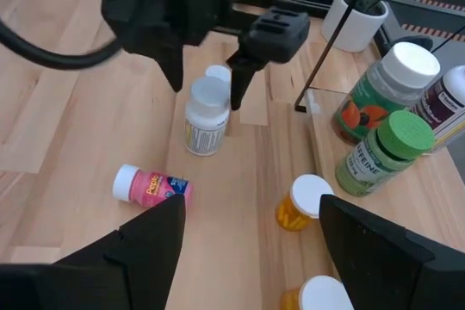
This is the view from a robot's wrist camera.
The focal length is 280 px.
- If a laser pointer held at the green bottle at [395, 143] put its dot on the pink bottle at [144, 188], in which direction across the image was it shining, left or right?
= left
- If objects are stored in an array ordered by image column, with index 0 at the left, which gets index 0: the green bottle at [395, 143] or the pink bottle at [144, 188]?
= the pink bottle
